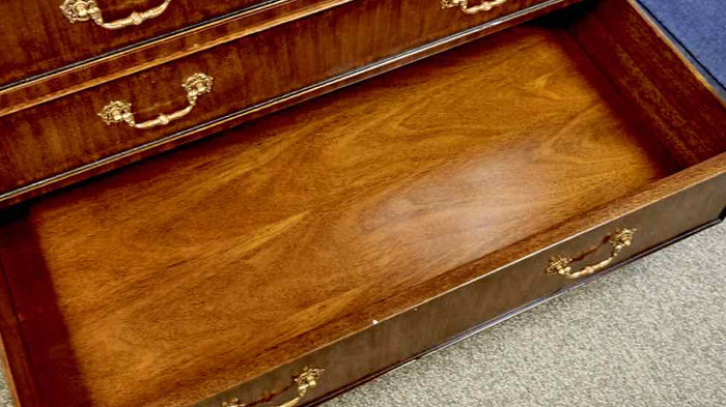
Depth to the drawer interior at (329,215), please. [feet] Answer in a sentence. Looking through the camera, the drawer interior at (329,215) is about 5.0 ft away.
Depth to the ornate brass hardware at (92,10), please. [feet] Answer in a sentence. Looking through the camera, the ornate brass hardware at (92,10) is about 4.2 ft away.
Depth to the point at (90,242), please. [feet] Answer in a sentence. Looking through the camera, the point at (90,242) is about 4.8 ft away.
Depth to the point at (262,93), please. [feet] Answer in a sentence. Looking through the camera, the point at (262,93) is about 4.9 ft away.
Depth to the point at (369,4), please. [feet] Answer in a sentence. Looking through the camera, the point at (369,4) is about 4.8 ft away.
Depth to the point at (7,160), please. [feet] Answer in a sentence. Looking through the camera, the point at (7,160) is about 4.5 ft away.
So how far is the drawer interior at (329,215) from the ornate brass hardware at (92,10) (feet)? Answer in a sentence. The estimated distance from the ornate brass hardware at (92,10) to the drawer interior at (329,215) is 1.2 ft.
